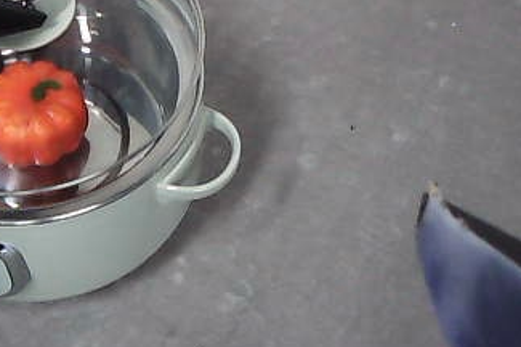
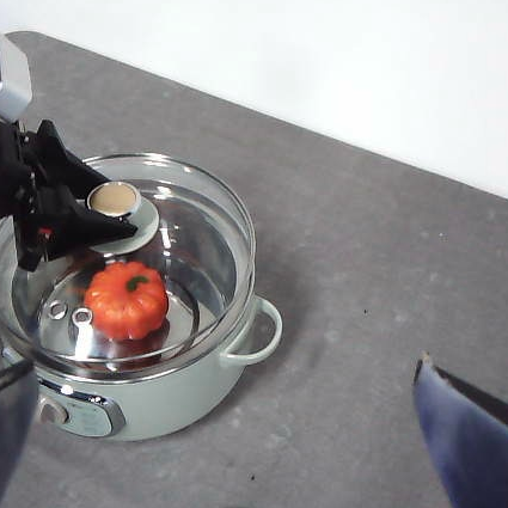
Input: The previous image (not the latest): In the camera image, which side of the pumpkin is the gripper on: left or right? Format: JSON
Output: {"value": "right"}
